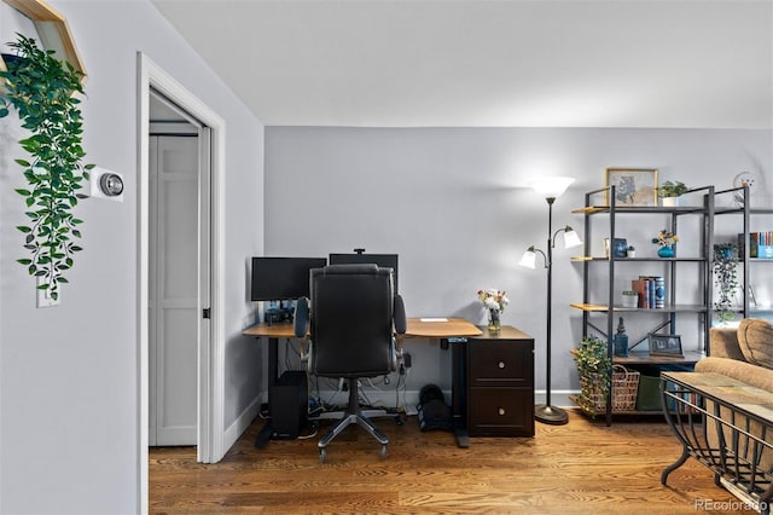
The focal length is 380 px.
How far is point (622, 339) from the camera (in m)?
3.125
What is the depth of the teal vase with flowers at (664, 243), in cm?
315.6
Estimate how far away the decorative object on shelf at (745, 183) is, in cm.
337.1
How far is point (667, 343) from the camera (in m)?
3.090
